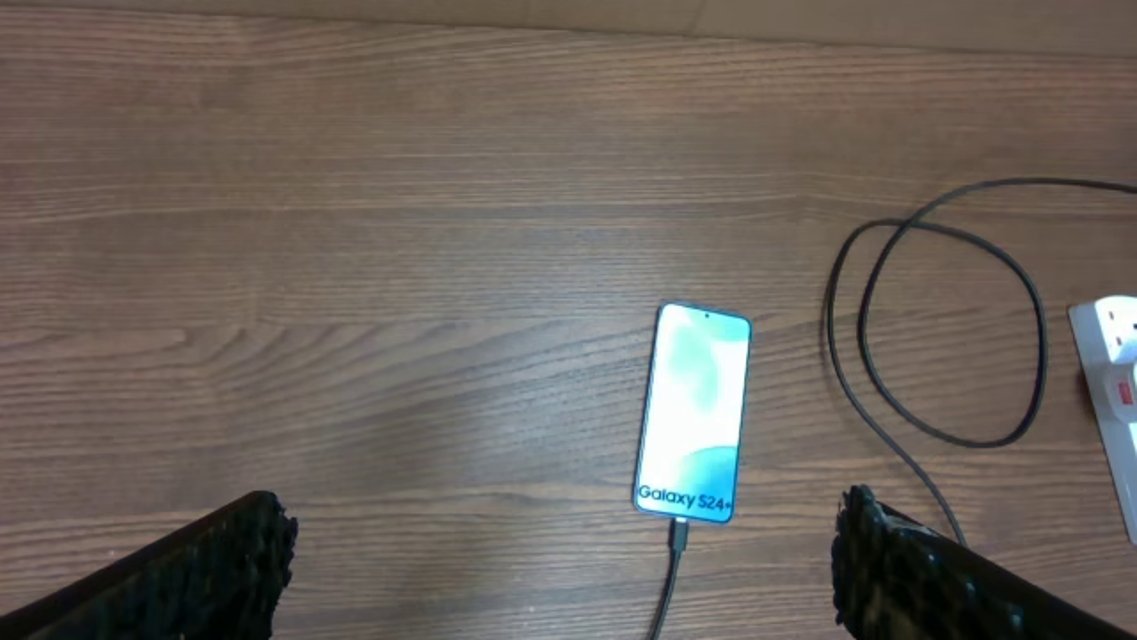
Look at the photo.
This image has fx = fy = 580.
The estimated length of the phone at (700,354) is 15.7 centimeters.
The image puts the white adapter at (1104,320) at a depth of 48.6 centimeters.
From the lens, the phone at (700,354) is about 44.6 centimeters away.
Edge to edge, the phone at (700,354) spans 7.6 centimeters.
